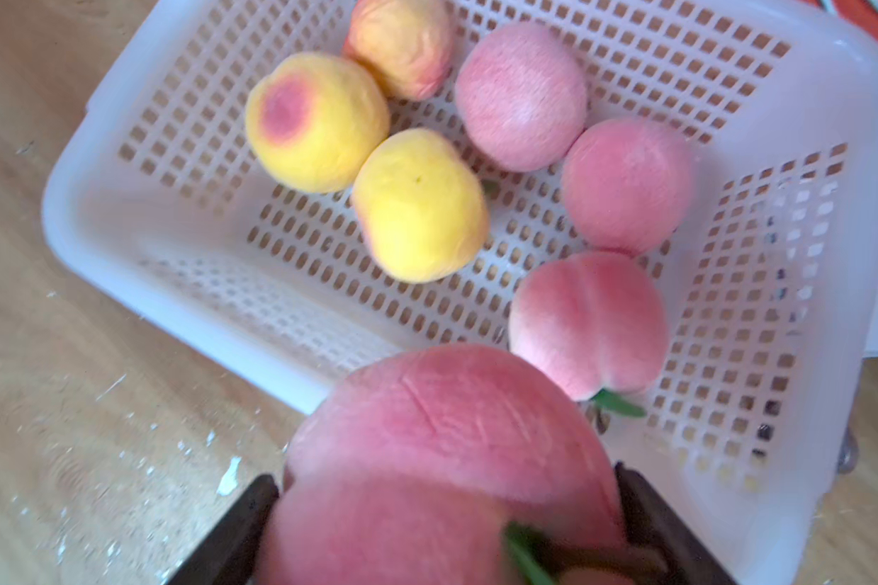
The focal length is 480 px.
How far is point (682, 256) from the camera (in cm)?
30.7
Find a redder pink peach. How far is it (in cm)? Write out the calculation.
Pixel: (587, 313)
Edges: (509, 337), (664, 314)
Span in the image = √((664 - 509)² + (337 - 314)²) = 157 px
Physical span ≈ 7.6 cm
Distance = focal length × physical span / span in the image = 480 × 7.6 / 157 = 23.2 cm
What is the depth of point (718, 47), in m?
0.265
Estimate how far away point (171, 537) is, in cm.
27.5
